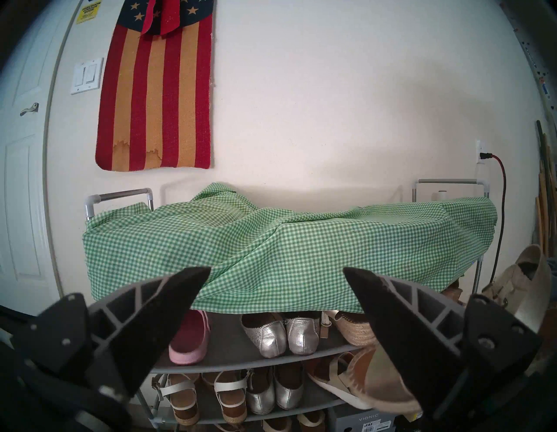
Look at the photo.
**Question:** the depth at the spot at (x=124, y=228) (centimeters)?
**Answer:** ~29.5 centimeters.

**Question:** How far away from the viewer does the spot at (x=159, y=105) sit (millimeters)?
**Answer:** ~577 millimeters.

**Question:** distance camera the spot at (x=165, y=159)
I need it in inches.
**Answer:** ~23.4 inches.

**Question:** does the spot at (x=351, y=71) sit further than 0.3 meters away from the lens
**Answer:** Yes.

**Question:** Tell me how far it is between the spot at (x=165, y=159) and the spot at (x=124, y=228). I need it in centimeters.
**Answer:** ~36.4 centimeters.

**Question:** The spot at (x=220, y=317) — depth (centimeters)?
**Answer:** ~53.9 centimeters.

